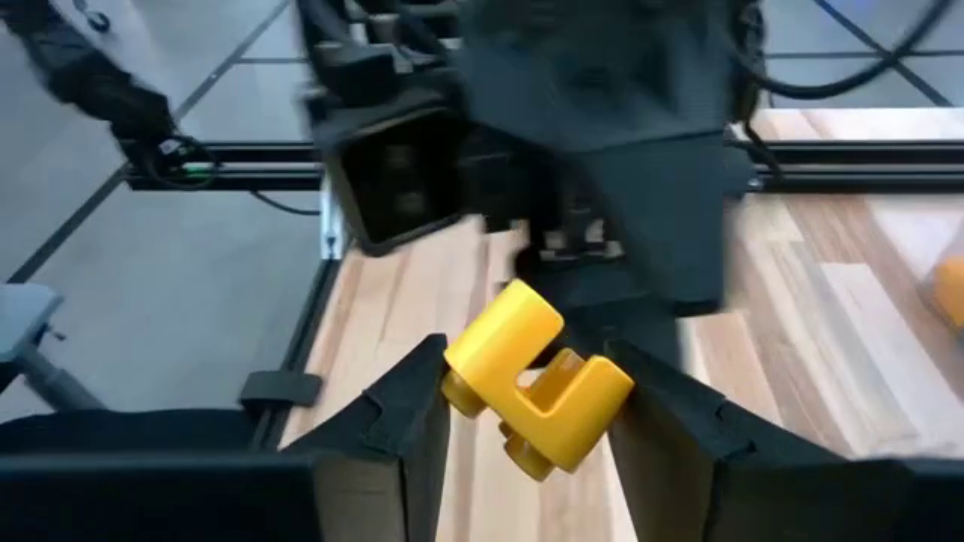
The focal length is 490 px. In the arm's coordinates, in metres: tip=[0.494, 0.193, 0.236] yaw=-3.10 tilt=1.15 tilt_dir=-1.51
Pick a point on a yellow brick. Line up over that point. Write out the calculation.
Yellow brick: pixel (533, 389)
Spot straight below the gripper: below the picture
Gap right in the picture ≈ -0.001 m
Gap up in the picture ≈ -0.017 m (measured in the arm's xy plane; from this camera angle, the point appears above the landing spot)
Picture right, in the arm's axes = (cos(yaw), sin(yaw)) = (cos(-3.10), sin(-3.10)) = (-0.999, -0.042)
Picture up, in the arm's axes = (-sin(yaw), cos(yaw)) = (0.042, -0.999)
Move = gap right × picture right + gap up × picture up = -0.001 × (-0.999, -0.042) + (-0.017) × (0.042, -0.999) = (0.000, 0.017) m
Target = tip + move = (0.494, 0.193) + (0.000, 0.017) = (0.494, 0.210) m
Length of the move = √(0.000² + 0.017²) = 0.017 m
Already lined up (within 0.02 m)? 0.017 < 0.02, so yes
